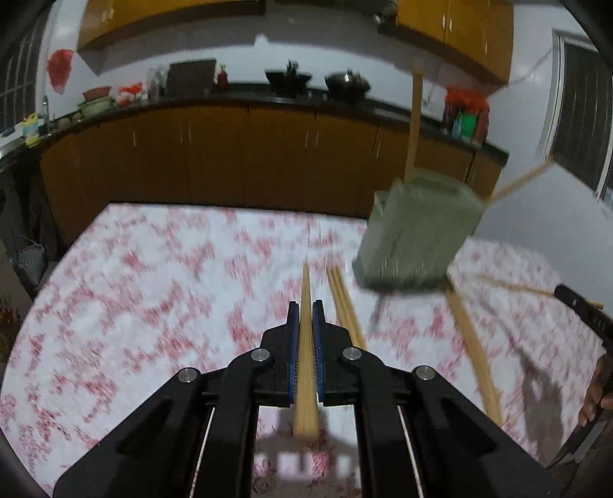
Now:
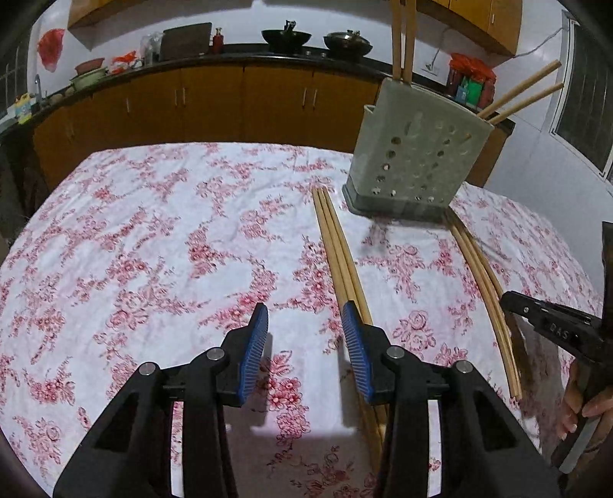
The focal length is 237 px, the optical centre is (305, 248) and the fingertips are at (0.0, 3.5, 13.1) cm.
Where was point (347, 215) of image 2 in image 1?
[357, 293]
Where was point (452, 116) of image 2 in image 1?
[449, 209]
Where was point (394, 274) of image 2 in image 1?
[395, 344]
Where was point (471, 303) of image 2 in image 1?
[457, 360]
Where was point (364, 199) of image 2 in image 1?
[372, 279]
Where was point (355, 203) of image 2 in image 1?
[364, 282]
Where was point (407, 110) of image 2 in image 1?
[410, 212]
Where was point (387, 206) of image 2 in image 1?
[391, 282]
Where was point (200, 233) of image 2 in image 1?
[236, 314]
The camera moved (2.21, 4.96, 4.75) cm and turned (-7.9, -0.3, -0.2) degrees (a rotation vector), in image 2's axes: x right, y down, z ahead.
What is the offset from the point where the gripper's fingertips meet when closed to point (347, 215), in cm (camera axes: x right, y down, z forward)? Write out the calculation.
Same point in image 1: (357, 293)
Lens distortion: small
With the camera's turn undone = (357, 293) rotated by (7.9, 0.3, 0.2) degrees = (357, 260)
Disparity in y = 260 - 215 = 45 px
Pixels from centre = 260 - 248 = 12 px
Depth = (focal length × move down - pixels from centre × move ahead) / disparity = (237 × 4.96 - 12 × 4.75) / 45 = (1175.52 - 57) / 45 = 1118.52 / 45 = 24.9 cm
Right of the camera ≈ 4.5 cm
Down from the camera ≈ -3.6 cm
Offset = (right, down, depth) - fingertips = (4.5, -3.6, 24.9) - (0.0, 3.5, 13.1) = (4.5, -7.1, 11.8) cm
Between the fingers? no
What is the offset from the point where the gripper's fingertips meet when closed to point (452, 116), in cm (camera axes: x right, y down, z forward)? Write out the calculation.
Same point in image 1: (449, 209)
Lens distortion: too large to triangulate
Depth ≈ 16.0 cm
Right of the camera ≈ 13.4 cm
Down from the camera ≈ -12.1 cm
Offset = (right, down, depth) - fingertips = (13.4, -12.1, 16.0) - (0.0, 3.5, 13.1) = (13.4, -15.6, 2.9) cm
Between the fingers? no
